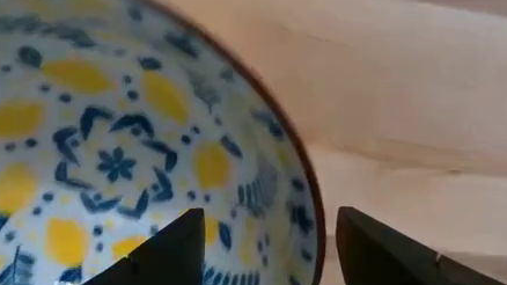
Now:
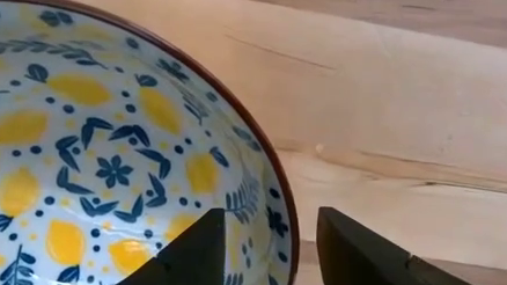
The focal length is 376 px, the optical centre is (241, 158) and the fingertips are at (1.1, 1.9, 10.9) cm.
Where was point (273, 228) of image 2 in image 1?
[296, 223]
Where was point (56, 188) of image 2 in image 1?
[54, 184]
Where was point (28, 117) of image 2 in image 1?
[21, 107]
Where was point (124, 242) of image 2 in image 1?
[129, 240]
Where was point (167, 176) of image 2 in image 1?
[173, 169]
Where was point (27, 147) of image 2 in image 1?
[21, 140]
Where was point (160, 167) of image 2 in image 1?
[166, 159]
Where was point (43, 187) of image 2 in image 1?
[40, 183]
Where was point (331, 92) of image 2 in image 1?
[350, 74]
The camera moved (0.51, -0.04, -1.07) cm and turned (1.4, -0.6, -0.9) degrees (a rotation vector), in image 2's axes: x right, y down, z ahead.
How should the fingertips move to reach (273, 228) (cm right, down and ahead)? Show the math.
Match in image 1: (296, 223)
Lens distortion: small
Without the rotation = (296, 223) rotated by (-1.4, 0.6, 0.9) degrees = (299, 234)
Shift in x = 299 − 273 = 26 px
Pixels from centre = 299 − 241 = 58 px
Depth = (focal length × move right − pixels from centre × move ahead) / shift = (376 × 0.51 − 58 × (-1.07)) / 26 = (191.76 − (-62.06)) / 26 = 253.82 / 26 = 9.8 cm
Right of the camera = (x − centre x) × depth / focal length = (273 − 241) × 9.8 / 376 = 0.8 cm
Down from the camera = (y − centre y) × depth / focal length = (228 − 158) × 9.8 / 376 = 1.8 cm
From the fingertips = (right, down, depth) − fingertips = (0.8, 1.8, 9.8) − (1.1, 1.9, 10.9) = (-0.3, -0.1, -1.1) cm
Between the fingers? yes
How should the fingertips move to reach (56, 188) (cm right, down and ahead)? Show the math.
Match in image 1: (54, 184)
Lens distortion: small
Without the rotation = (54, 184) rotated by (-1.4, 0.6, 0.9) degrees = (58, 190)
Shift in x = 58 − 56 = 2 px, too small to triangulate
Depth by eye ≈ 13.3 cm
Right of the camera = (x − centre x) × depth / focal length = (56 − 241) × 13.3 / 376 = -6.5 cm
Down from the camera = (y − centre y) × depth / focal length = (188 − 158) × 13.3 / 376 = 1.1 cm
From the fingertips = (right, down, depth) − fingertips = (-6.5, 1.1, 13.3) − (1.1, 1.9, 10.9) = (-7.6, -0.8, 2.4) cm
Between the fingers? no
